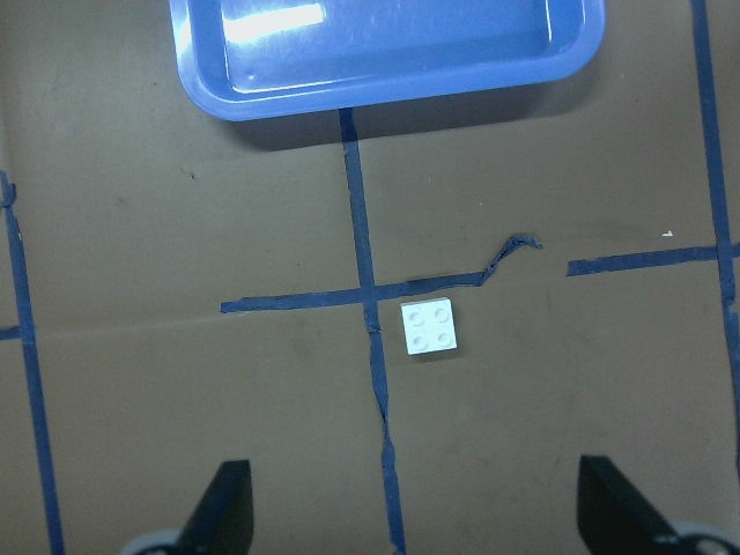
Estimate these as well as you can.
Question: What left/right and up/down correction puts the blue tray located at 256,58 dead ahead of the jaws? Reply in plain English.
Answer: Roughly 9.2 cm to the left and 18.7 cm up.

Question: What is the depth gap between the gripper fingertips and the blue tray located at 256,58, along the approach direction only? Reply in plain English.
Answer: Close to 22.0 cm.

